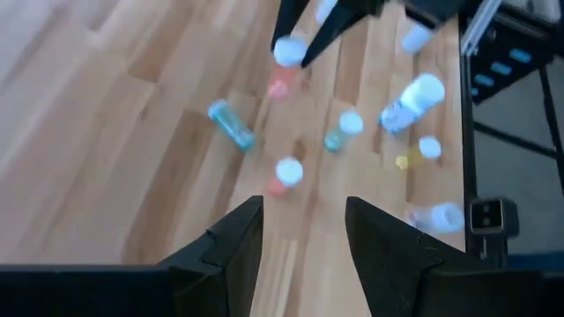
Input: Is the white-capped vial seen at column 349, row 128 within a radius of 500 mm around the gripper fingertips?
Output: Yes.
Input: Tell me how far the end effector's fingertips are from the white bottle seen at column 421, row 96. A rough figure will do. Answer in a sentence.
Output: Right now, the white bottle seen at column 421, row 96 is 309 mm from the gripper tips.
